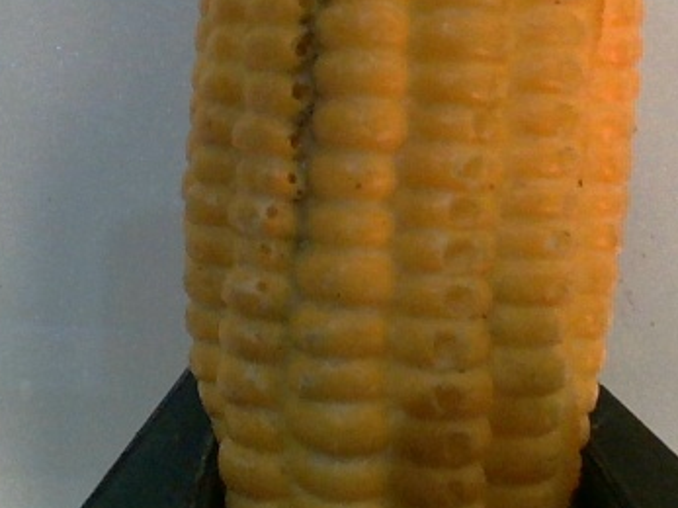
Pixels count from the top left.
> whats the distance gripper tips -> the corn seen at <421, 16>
roughly 5.1 centimetres
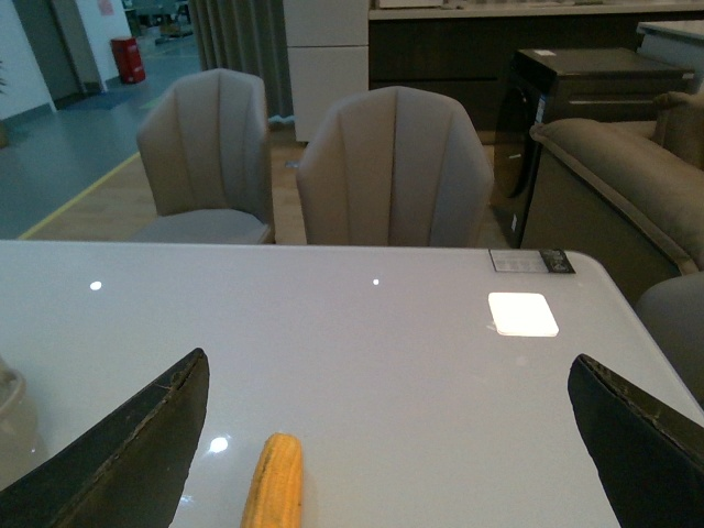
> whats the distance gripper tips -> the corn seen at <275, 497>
roughly 30.8 centimetres
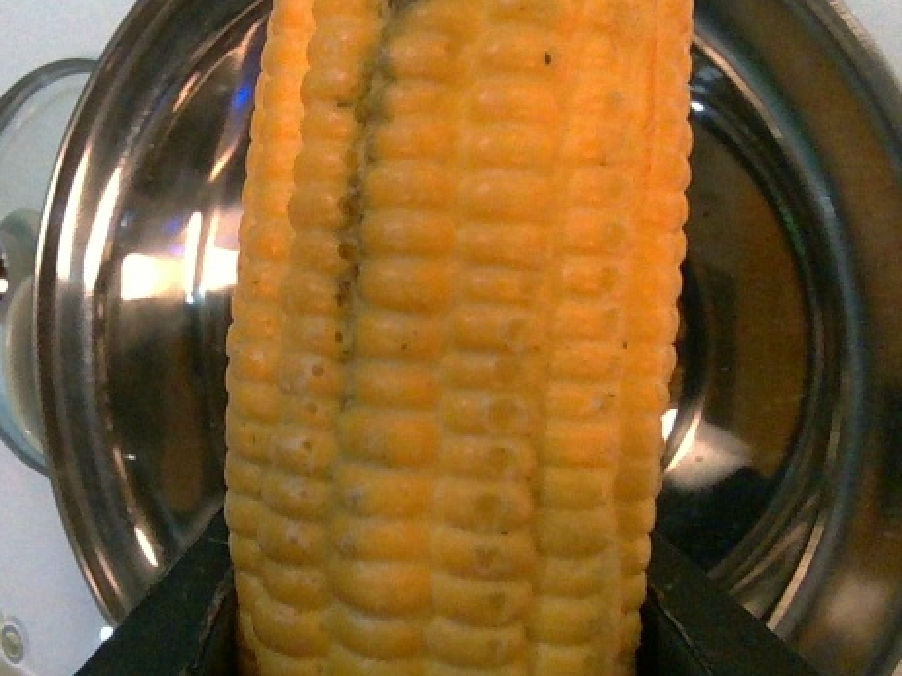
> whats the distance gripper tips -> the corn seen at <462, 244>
roughly 4.5 centimetres
